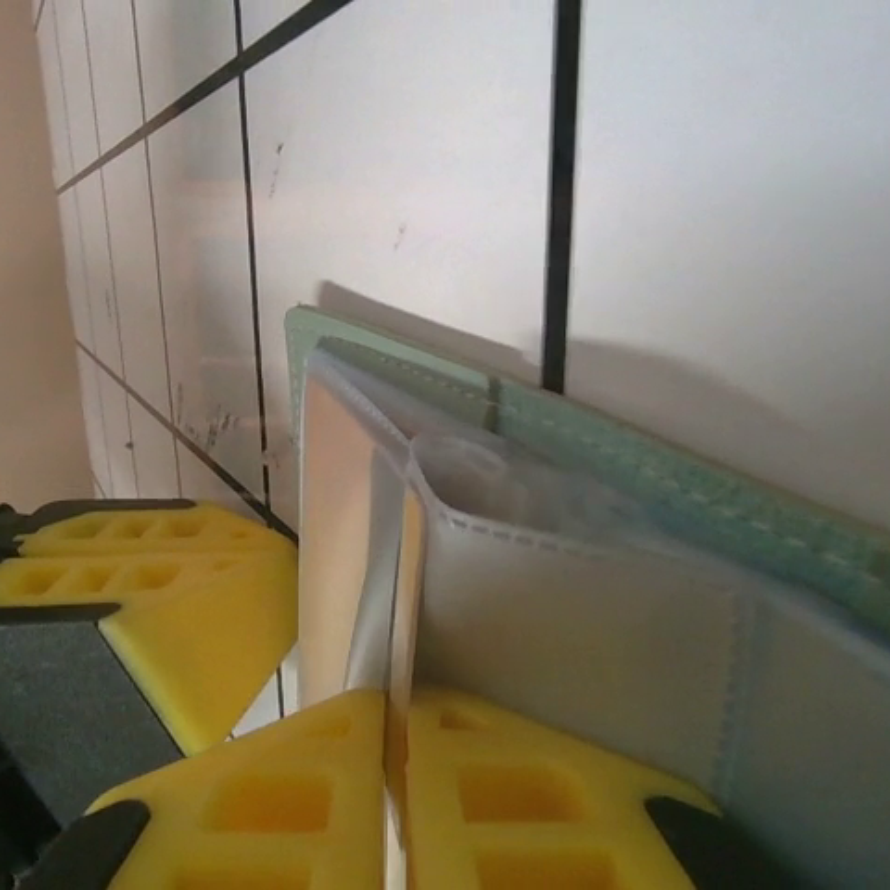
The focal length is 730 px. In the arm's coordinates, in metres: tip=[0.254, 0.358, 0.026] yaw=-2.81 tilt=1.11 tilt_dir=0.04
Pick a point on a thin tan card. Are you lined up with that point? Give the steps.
Thin tan card: pixel (408, 594)
Spot straight below the gripper: (495, 692)
Gap right in the image ~ 0.009 m, ignoring height (the point only appears left of the landing spot because of the viewpoint)
Gap up in the image ~ 0.021 m
Image right, in the arm's axes = (cos(yaw), sin(yaw)) = (cos(-2.81), sin(-2.81)) = (-0.946, -0.326)
Image up, in the arm's axes = (-sin(yaw), cos(yaw)) = (0.326, -0.946)
Move = gap right * image right + gap up * image up = 0.009 * (-0.946, -0.326) + 0.021 * (0.326, -0.946) = (-0.002, -0.023) m
Target = tip + move = (0.254, 0.358) + (-0.002, -0.023) = (0.252, 0.335) m
Length of the move = sqrt((-0.002)**2 + (-0.023)**2) = 0.023 m
Lined up (within 0.02 m)? 0.023 >= 0.02, so no
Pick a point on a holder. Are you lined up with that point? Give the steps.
Holder: pixel (677, 492)
Spot straight below the gripper: (495, 692)
Gap right in the image ~ 0.031 m
Gap up in the image ~ 0.035 m
Image right, in the arm's axes = (cos(yaw), sin(yaw)) = (cos(-2.81), sin(-2.81)) = (-0.946, -0.326)
Image up, in the arm's axes = (-sin(yaw), cos(yaw)) = (0.326, -0.946)
Move = gap right * image right + gap up * image up = 0.031 * (-0.946, -0.326) + 0.035 * (0.326, -0.946) = (-0.018, -0.043) m
Target = tip + move = (0.254, 0.358) + (-0.018, -0.043) = (0.236, 0.315) m
Length of the move = sqrt((-0.018)**2 + (-0.043)**2) = 0.047 m
Lined up (within 0.02 m)? 0.047 >= 0.02, so no
